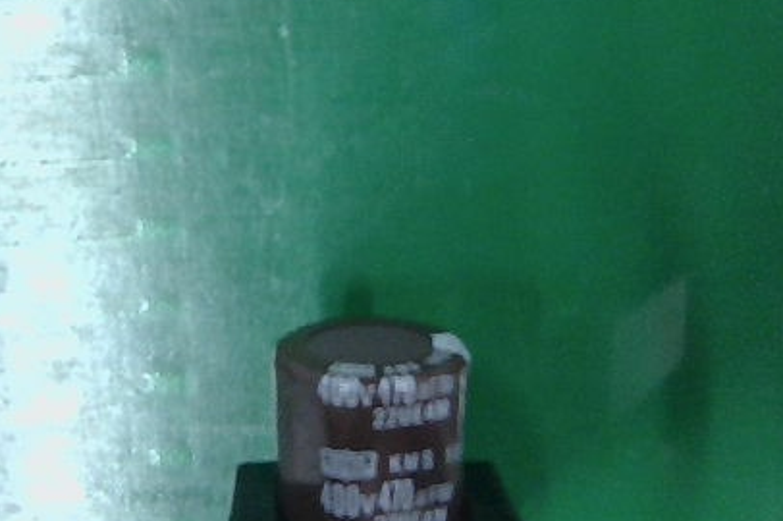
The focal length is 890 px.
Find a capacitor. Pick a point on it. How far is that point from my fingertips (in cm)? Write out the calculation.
Where the fingertips would meet: pixel (365, 516), depth ≈ 16.0 cm
Capacitor: pixel (367, 390), depth ≈ 13.1 cm
Ahead = object depth − fingertip depth = 13.1 − 16.0 = -2.9 cm
Right of the fingertips ≈ -0.2 cm
Down from the fingertips ≈ -2.9 cm
Total distance = √(ahead² + right² + down²) = √((-2.9)² + (-0.2)² + (-2.9)²) = 4.1 cm
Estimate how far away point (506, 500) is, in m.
0.140
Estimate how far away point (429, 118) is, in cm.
15.2
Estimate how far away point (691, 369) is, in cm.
15.2
